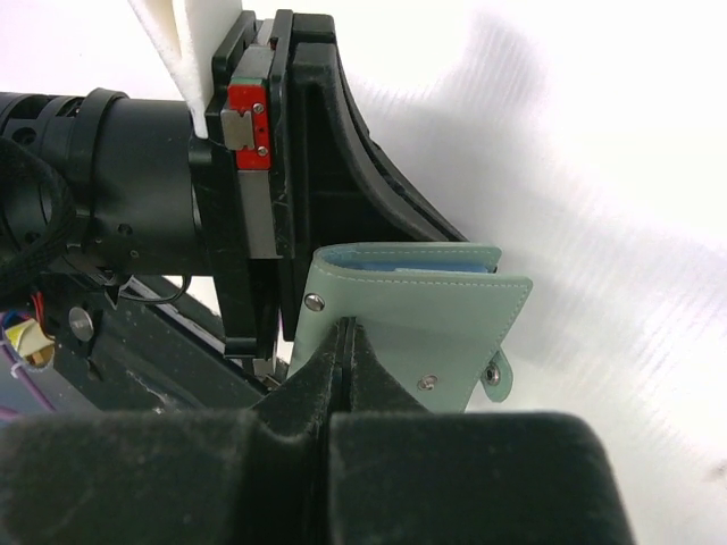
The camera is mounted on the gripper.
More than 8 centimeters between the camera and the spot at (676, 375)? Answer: Yes.
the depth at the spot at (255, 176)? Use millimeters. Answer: Approximately 107 millimeters.
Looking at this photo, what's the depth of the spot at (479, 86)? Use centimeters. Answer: Approximately 20.0 centimeters.
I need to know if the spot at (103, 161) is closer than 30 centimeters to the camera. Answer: Yes.
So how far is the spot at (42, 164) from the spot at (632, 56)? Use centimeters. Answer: Approximately 20.6 centimeters.
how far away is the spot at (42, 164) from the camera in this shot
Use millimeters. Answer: Approximately 116 millimeters.
